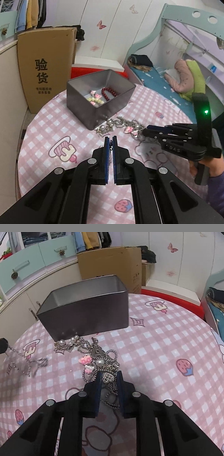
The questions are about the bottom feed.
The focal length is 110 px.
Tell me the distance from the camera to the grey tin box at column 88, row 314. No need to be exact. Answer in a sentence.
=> The grey tin box at column 88, row 314 sits about 15 cm away.
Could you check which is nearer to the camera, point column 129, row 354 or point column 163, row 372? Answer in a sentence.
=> I'd say point column 163, row 372.
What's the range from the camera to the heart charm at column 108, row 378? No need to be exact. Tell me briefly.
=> About 13 cm.
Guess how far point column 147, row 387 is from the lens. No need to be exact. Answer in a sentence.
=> Point column 147, row 387 sits about 12 cm away.
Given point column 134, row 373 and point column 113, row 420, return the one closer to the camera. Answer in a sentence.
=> I'd say point column 113, row 420.
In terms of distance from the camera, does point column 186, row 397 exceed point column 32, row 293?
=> no
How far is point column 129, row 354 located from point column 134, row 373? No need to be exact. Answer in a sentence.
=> They're about 3 cm apart.
